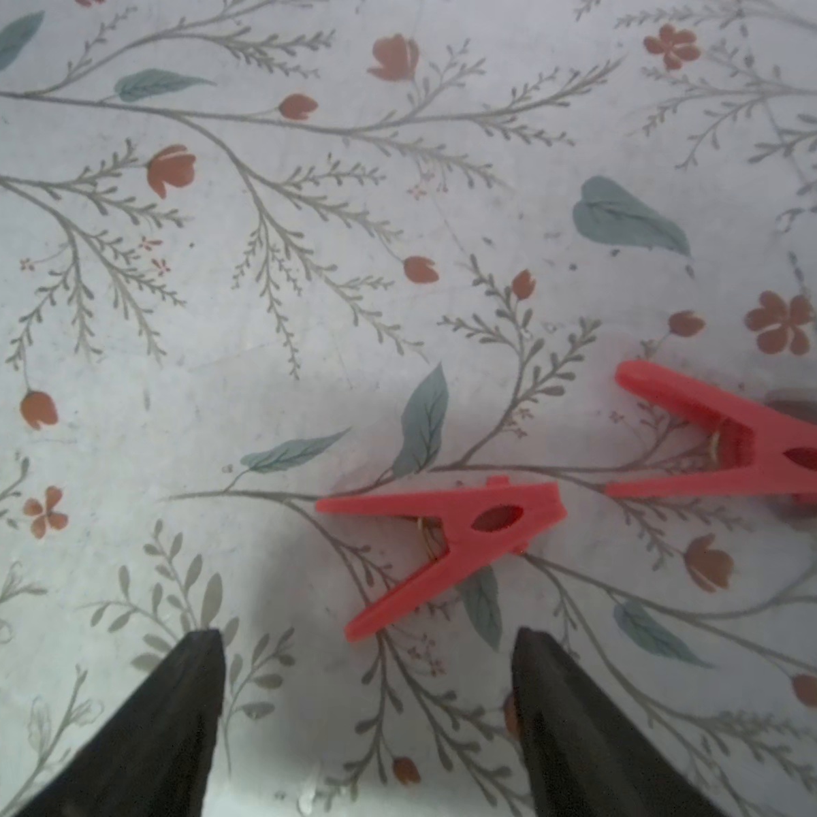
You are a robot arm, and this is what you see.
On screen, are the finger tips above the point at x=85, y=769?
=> yes
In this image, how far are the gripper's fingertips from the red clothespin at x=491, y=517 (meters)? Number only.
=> 0.040
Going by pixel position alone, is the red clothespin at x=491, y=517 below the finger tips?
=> no
